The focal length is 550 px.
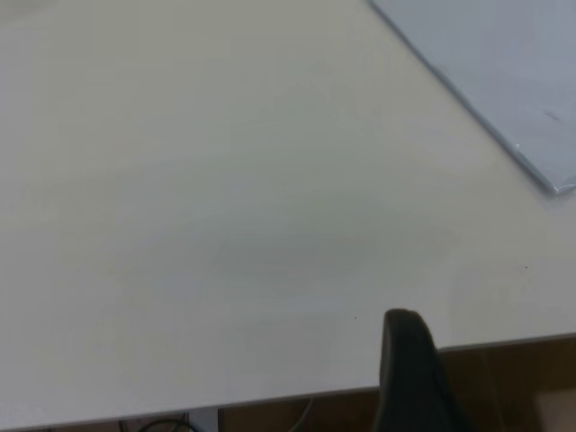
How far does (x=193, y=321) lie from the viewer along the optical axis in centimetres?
47.2

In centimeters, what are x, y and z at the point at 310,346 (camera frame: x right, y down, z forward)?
(1.3, 10.3, 45.9)

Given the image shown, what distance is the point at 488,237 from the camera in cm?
49.8

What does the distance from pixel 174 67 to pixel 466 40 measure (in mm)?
317

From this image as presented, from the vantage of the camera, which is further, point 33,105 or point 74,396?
point 33,105

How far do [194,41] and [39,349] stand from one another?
14.06 inches

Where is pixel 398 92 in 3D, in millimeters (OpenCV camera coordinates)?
(108, -136, 575)

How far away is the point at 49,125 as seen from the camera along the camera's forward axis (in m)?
0.571

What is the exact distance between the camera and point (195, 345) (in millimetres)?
463

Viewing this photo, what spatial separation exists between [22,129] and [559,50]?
0.564m

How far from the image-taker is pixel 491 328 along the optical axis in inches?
18.13

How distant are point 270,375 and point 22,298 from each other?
23.0 centimetres

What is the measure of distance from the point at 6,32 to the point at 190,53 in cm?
21.6

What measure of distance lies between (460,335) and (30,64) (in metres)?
0.525

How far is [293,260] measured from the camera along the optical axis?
494 mm

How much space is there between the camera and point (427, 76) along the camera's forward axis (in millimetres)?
582

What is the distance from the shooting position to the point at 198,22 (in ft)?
2.062

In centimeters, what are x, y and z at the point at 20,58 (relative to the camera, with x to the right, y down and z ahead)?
(-30.2, -18.2, 61.4)

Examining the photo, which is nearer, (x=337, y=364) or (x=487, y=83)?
(x=337, y=364)

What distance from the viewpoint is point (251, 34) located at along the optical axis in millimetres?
618
